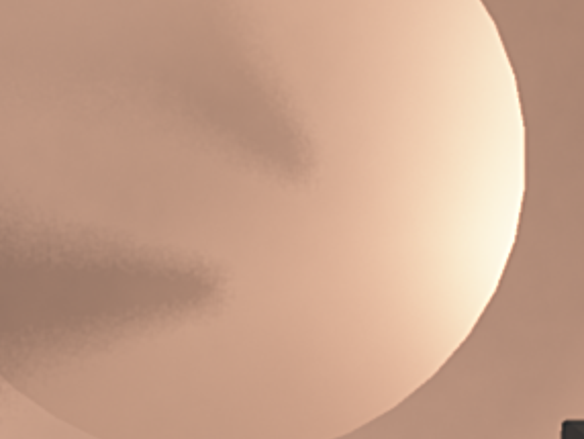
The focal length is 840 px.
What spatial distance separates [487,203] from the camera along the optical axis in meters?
0.210

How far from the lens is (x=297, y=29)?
0.653 feet

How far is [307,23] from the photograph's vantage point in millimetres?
199

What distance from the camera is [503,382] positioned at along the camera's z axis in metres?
0.217

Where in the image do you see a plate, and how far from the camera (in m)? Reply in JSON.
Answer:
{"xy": [227, 148], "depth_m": 0.205}

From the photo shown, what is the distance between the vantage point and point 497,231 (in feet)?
0.696

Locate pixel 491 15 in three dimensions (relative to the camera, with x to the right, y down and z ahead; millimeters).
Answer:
(46, -48, 200)

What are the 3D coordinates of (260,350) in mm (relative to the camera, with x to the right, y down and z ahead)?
(-8, 34, 218)

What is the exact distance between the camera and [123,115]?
203 millimetres

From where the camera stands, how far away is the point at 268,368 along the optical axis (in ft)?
0.719

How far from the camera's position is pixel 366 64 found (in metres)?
0.202
